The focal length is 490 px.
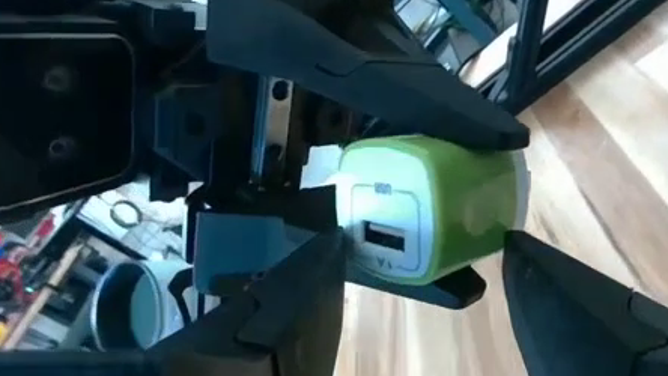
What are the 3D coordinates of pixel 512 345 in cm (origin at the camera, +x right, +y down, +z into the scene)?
(12.6, 11.1, 33.4)

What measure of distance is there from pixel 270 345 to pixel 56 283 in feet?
12.805

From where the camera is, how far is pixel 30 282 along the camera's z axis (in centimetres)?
344.8

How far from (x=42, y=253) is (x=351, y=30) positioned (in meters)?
3.953

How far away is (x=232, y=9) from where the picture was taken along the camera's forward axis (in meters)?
0.116

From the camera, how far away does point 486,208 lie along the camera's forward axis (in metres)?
0.095

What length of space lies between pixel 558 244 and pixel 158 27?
1.045 feet

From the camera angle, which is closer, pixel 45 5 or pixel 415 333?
pixel 45 5

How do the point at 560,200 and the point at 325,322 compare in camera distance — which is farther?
the point at 560,200

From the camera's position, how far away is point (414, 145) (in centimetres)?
9.2

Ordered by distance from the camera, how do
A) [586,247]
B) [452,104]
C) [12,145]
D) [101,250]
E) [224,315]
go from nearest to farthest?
[224,315] → [452,104] → [12,145] → [586,247] → [101,250]

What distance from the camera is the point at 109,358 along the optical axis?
0.038 m

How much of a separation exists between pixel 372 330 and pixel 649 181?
27.7 cm

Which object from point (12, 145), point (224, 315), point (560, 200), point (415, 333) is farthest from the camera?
point (415, 333)

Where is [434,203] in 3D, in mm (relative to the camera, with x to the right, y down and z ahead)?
(19, 3, 89)

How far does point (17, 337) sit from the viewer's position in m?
3.194

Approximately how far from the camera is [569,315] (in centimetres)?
7.1

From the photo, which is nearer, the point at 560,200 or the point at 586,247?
the point at 586,247

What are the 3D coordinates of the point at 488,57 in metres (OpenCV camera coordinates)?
(0.200, -0.169, 0.607)

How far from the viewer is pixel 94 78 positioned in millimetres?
136

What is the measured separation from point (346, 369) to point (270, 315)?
0.428 metres

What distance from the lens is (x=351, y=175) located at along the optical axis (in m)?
0.100

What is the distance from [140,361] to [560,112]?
0.477 meters
